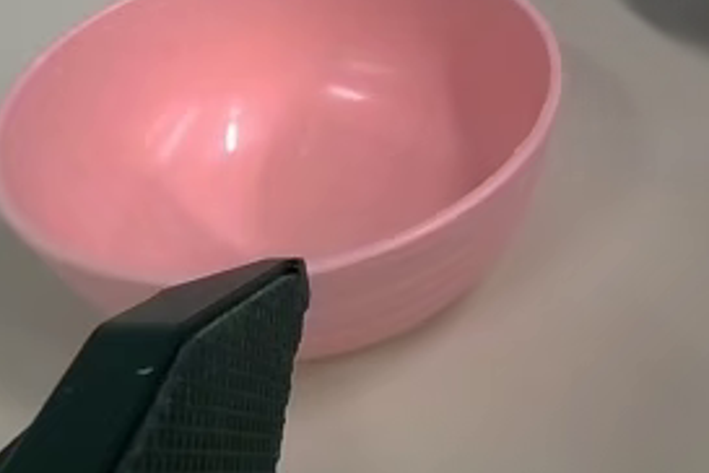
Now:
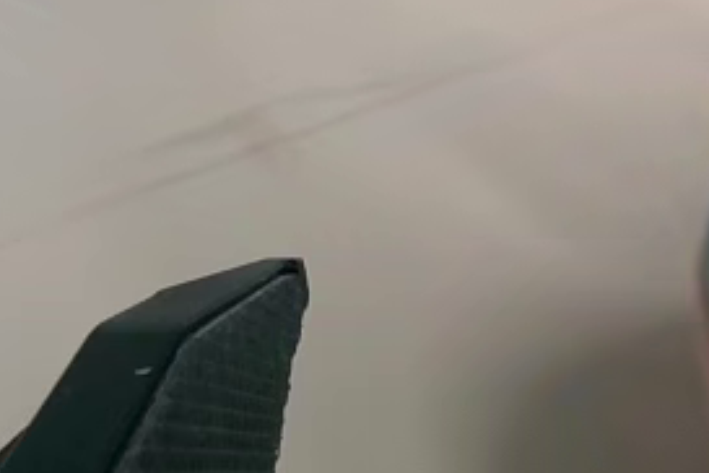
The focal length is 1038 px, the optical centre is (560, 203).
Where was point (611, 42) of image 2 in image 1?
out of view
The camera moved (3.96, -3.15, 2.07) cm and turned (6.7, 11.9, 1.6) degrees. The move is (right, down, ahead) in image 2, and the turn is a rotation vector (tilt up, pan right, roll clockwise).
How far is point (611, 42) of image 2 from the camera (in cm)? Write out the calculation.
Match in image 1: out of view, so can't triangulate
Depth: about 47.9 cm
